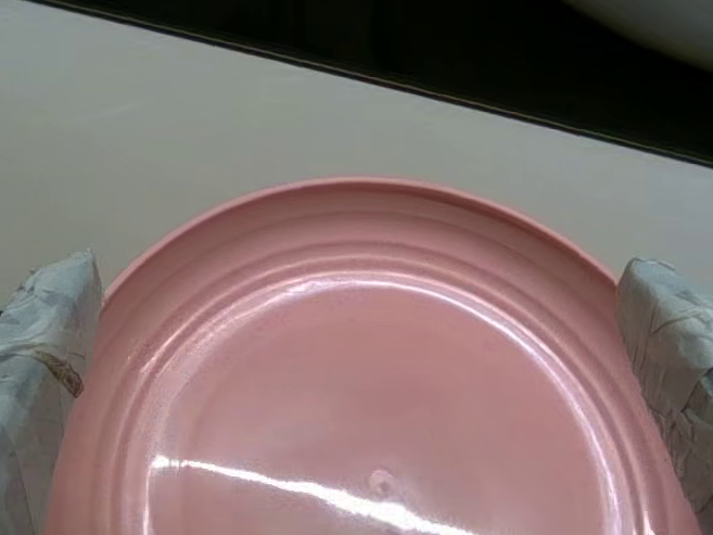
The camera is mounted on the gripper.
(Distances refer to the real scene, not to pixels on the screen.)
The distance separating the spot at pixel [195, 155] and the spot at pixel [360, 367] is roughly 0.104 m.
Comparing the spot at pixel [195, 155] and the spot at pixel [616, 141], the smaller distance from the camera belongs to the spot at pixel [195, 155].
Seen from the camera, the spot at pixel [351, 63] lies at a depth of 0.307 m.
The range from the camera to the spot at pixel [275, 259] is 0.245 m.
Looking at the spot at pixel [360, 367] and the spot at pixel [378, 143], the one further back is the spot at pixel [378, 143].
